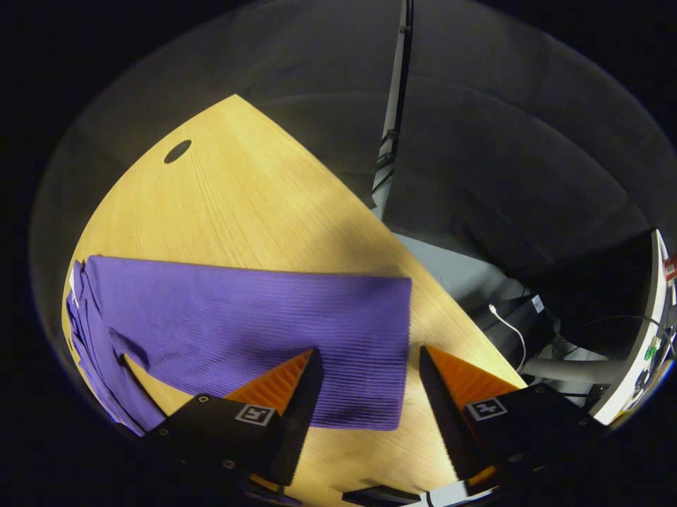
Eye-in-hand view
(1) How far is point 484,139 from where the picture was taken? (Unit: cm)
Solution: 38.8 centimetres.
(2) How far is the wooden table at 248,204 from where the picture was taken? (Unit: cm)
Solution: 18.1 centimetres.
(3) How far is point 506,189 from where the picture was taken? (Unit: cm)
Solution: 43.7 centimetres.
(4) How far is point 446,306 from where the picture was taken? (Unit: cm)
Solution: 13.2 centimetres.
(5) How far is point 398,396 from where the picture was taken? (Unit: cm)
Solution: 11.0 centimetres.
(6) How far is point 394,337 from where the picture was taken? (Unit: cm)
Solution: 12.8 centimetres.
